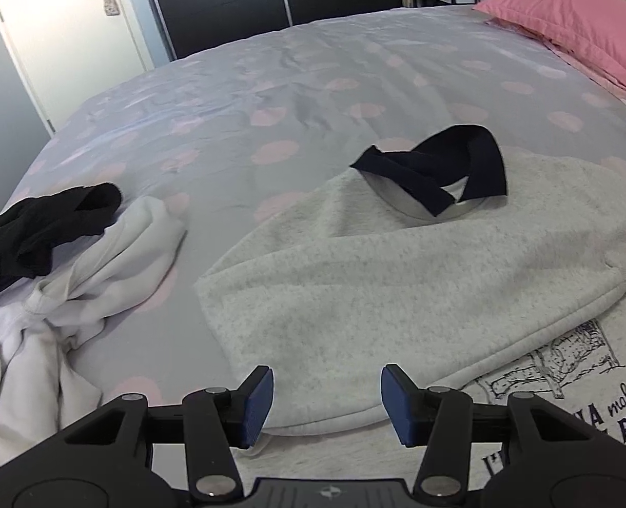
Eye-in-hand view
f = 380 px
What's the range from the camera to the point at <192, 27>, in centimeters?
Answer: 187.1
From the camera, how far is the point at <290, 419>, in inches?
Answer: 10.2
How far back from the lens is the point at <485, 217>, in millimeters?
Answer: 376
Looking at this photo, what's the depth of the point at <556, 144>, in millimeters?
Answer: 476
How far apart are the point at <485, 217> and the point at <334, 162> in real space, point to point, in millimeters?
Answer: 221
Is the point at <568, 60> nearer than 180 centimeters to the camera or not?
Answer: yes
